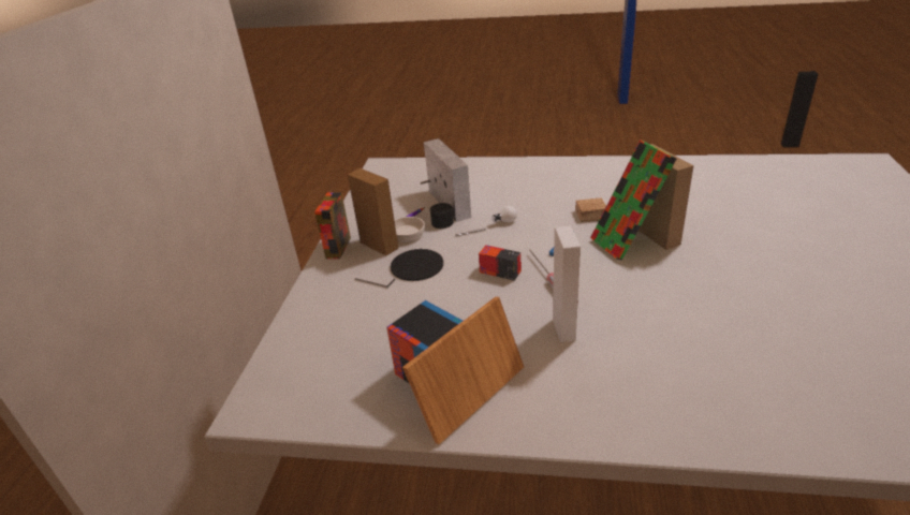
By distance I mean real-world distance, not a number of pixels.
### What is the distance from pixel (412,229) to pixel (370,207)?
11.9 cm

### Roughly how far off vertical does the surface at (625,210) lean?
28°

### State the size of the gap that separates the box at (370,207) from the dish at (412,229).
0.9 cm

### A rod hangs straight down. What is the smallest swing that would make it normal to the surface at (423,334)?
0°

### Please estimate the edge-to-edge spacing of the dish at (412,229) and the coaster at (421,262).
2.4 cm

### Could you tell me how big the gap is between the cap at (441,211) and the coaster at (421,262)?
7.2 cm

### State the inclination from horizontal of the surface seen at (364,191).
90°

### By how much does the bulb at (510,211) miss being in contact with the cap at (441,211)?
7.0 cm

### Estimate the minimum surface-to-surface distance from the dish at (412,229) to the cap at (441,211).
1.9 cm

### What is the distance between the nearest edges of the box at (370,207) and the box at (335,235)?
2.1 cm

